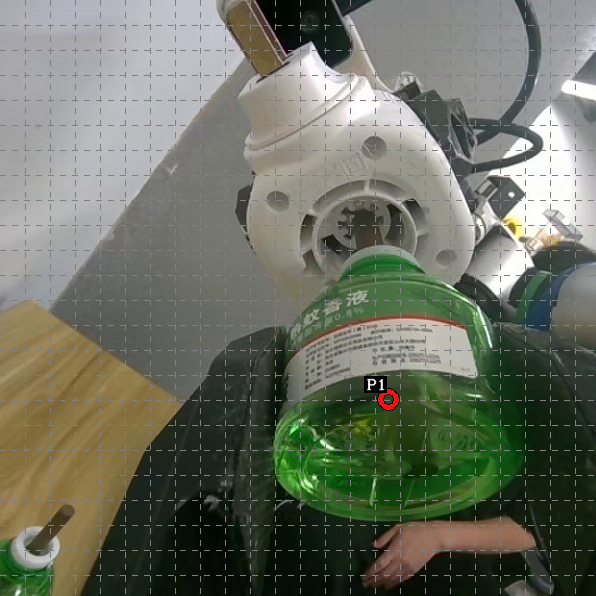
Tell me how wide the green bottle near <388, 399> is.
It's about 3.4 cm across.
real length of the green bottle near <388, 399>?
close to 5.3 cm
